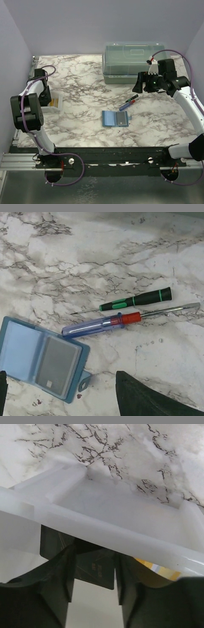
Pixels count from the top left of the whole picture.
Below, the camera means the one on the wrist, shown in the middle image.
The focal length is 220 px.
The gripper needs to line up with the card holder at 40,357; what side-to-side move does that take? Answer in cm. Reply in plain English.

My estimate is 4.2cm to the left.

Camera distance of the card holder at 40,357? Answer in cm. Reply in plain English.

About 37.7cm.

